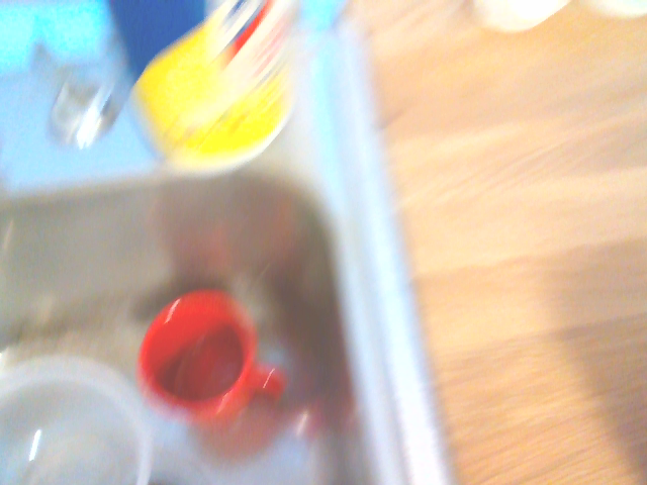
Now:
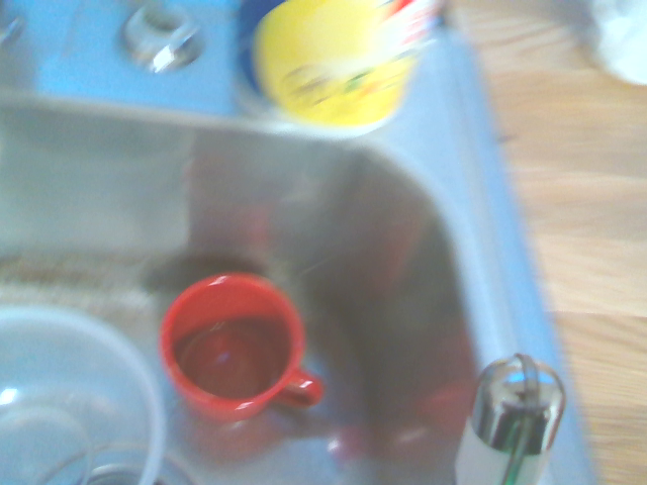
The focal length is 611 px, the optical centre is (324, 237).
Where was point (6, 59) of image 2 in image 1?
out of view
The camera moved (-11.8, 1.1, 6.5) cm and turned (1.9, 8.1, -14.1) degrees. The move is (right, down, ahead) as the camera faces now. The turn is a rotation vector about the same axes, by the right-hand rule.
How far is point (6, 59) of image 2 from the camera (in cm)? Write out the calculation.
Match in image 1: out of view, so can't triangulate
Depth by eye ~ 31.6 cm
